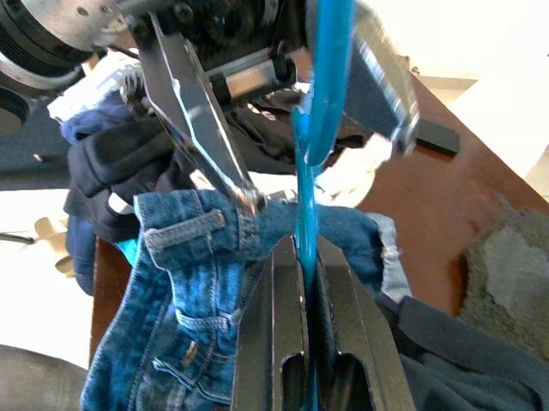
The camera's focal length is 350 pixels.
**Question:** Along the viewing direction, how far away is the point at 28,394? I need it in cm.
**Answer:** 40.2 cm.

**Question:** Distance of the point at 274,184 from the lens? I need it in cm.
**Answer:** 34.0 cm.

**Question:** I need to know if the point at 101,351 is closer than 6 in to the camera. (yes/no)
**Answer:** No.

